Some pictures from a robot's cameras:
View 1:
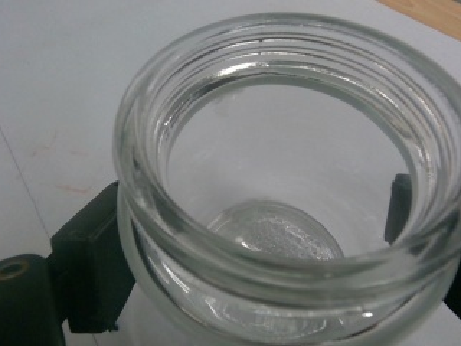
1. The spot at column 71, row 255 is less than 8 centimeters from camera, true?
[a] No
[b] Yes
b
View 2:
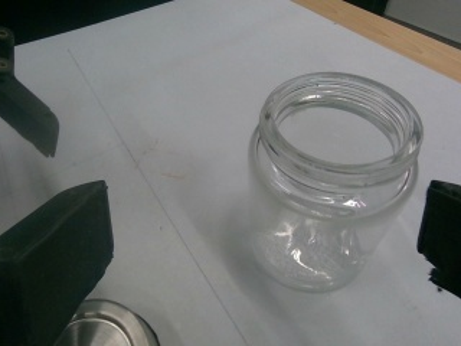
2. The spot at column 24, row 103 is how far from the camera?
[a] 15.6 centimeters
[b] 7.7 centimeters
a
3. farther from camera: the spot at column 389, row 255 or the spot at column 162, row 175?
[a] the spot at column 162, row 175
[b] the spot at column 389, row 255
a
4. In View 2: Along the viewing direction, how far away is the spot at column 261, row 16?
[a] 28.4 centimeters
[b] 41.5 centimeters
b
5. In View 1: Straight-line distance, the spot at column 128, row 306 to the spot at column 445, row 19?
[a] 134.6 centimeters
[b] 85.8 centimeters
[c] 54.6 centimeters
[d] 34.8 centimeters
d
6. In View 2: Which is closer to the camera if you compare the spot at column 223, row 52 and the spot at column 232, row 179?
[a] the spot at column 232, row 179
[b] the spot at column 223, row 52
a
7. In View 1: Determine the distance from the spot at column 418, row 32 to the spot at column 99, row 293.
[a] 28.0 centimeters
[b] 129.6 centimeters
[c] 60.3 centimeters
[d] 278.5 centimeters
a
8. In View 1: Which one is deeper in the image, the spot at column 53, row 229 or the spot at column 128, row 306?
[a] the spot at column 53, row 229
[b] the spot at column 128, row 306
a
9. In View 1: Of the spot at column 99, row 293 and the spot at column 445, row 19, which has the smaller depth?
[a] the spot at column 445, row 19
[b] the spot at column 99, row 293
b
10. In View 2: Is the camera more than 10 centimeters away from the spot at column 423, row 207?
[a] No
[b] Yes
b
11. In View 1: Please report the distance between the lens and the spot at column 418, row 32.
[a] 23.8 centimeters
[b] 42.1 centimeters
a
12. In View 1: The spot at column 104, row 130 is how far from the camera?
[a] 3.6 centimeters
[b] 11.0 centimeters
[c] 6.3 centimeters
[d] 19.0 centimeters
d
